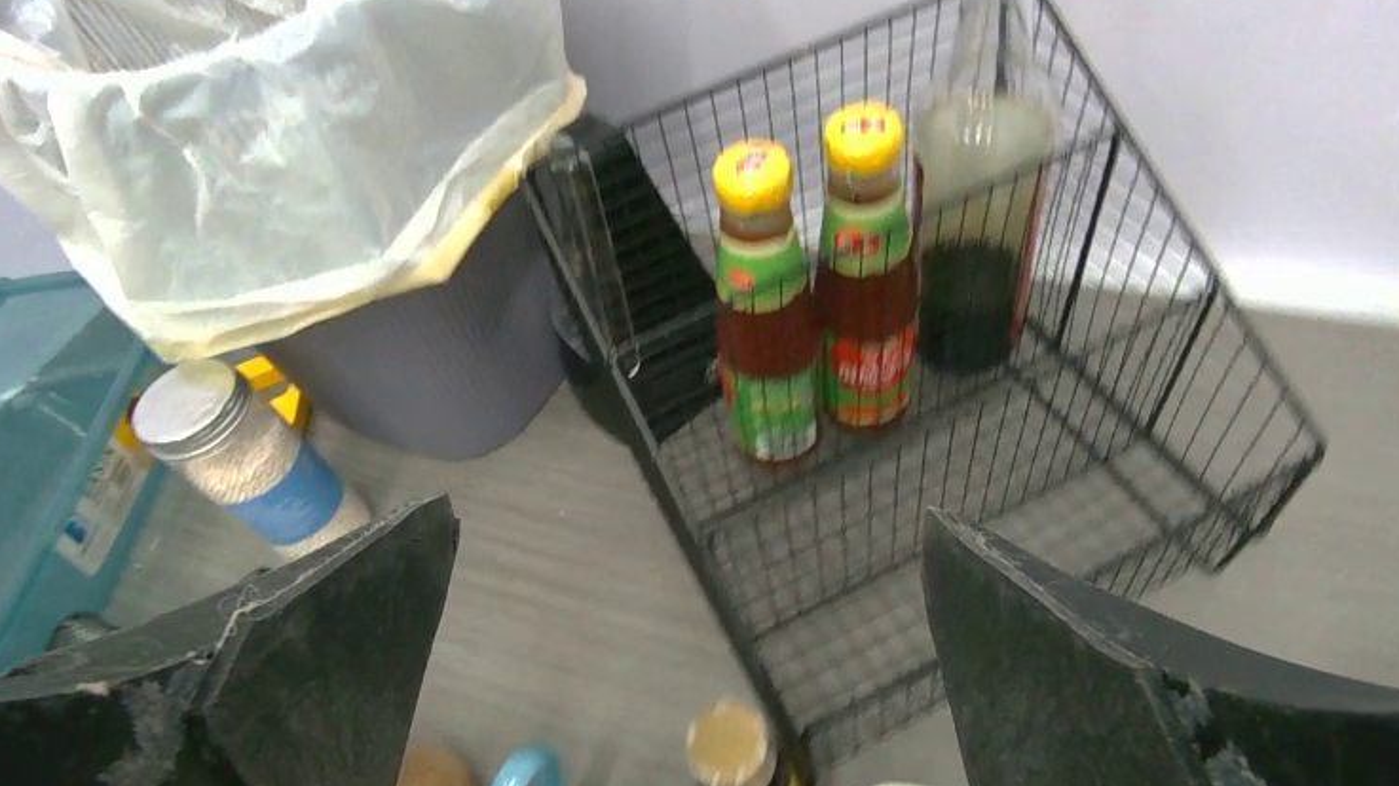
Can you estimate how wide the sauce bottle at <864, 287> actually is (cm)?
4.4 centimetres
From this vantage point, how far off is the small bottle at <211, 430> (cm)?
41.6 centimetres
